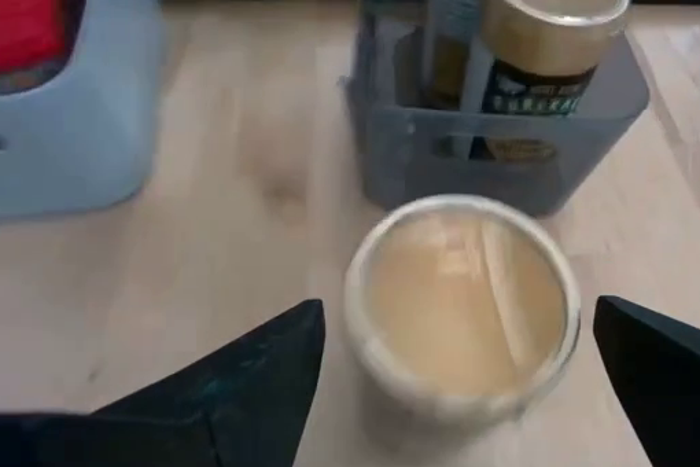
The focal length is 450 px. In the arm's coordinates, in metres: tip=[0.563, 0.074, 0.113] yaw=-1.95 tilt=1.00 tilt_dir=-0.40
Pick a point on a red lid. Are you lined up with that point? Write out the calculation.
Red lid: at (21, 32)
Where the gripper would land if lowered straight down: (433, 435)
Error right in the picture ≈ -0.181 m
Error up in the picture ≈ 0.142 m
Picture right, in the arm's axes = (cos(yaw), sin(yaw)) = (cos(-1.95), sin(-1.95)) = (-0.370, -0.929)
Picture up, in the arm's axes = (-sin(yaw), cos(yaw)) = (0.929, -0.370)
Move = error right × picture right + error up × picture up = -0.181 × (-0.370, -0.929) + 0.142 × (0.929, -0.370) = (0.199, 0.116) m
Target = tip + move = (0.563, 0.074) + (0.199, 0.116) = (0.762, 0.190) m
Length of the move = √(0.199² + 0.116²) = 0.230 m
Lined up (within 0.02 m)? 0.230 ≥ 0.02, so no
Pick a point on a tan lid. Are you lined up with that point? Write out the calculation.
Tan lid: at (548, 36)
Where the gripper would land if lowered straight down: (433, 435)
Error right in the picture ≈ 0.040 m
Error up in the picture ≈ 0.116 m
Picture right, in the arm's axes = (cos(yaw), sin(yaw)) = (cos(-1.95), sin(-1.95)) = (-0.370, -0.929)
Picture up, in the arm's axes = (-sin(yaw), cos(yaw)) = (0.929, -0.370)
Move = error right × picture right + error up × picture up = 0.040 × (-0.370, -0.929) + 0.116 × (0.929, -0.370) = (0.093, -0.080) m
Target = tip + move = (0.563, 0.074) + (0.093, -0.080) = (0.656, -0.006) m
Length of the move = √(0.093² + (-0.080)²) = 0.123 m
Lined up (within 0.02 m)? 0.123 ≥ 0.02, so no
